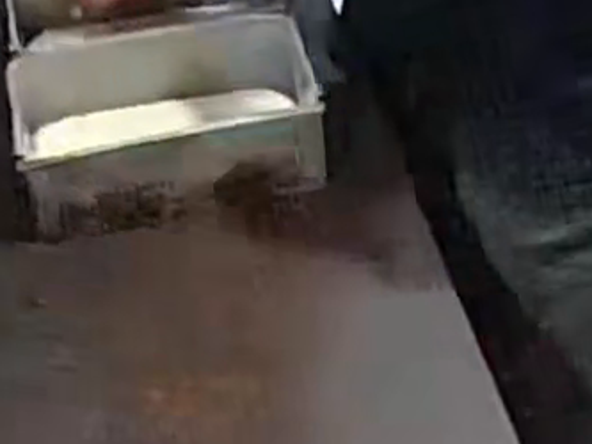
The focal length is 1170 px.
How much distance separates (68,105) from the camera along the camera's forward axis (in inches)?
31.04

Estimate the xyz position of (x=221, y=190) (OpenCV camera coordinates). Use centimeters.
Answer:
(-4.9, -2.1, 76.9)

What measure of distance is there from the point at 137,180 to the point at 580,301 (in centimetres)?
33.3

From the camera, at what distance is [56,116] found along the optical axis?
2.591ft

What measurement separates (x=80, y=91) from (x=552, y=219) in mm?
335

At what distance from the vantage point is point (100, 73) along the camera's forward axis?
2.566 ft

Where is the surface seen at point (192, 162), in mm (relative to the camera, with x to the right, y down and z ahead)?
(-66, -38, 746)

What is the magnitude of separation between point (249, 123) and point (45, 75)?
0.15 metres

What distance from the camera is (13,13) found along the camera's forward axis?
0.85 m

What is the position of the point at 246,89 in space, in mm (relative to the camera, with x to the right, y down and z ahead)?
(-34, -91, 801)

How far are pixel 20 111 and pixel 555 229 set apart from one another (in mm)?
375

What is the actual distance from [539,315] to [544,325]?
0.038ft

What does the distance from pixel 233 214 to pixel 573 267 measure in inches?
9.60

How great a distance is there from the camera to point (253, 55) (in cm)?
79.0

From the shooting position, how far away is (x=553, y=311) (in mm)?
861

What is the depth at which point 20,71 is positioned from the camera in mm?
766

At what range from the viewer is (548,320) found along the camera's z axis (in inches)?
34.10

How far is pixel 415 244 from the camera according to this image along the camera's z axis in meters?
0.79
